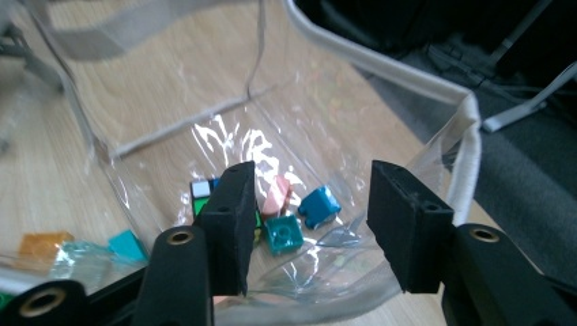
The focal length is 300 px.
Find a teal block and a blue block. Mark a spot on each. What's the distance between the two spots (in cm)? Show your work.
Teal block: at (282, 235), depth ≈ 29.0 cm
Blue block: at (320, 207), depth ≈ 30.5 cm
Offset in the image plane ≈ 4.7 cm
Depth offset = 30.5 − 29.0 = 1.5 cm
Distance = √(offset in the image plane² + depth offset²) = √(4.7² + 1.5²) = 4.9 cm
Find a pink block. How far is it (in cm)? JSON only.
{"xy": [276, 197], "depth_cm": 29.9}
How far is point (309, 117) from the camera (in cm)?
40.8
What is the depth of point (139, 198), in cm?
30.6
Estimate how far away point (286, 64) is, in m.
0.459
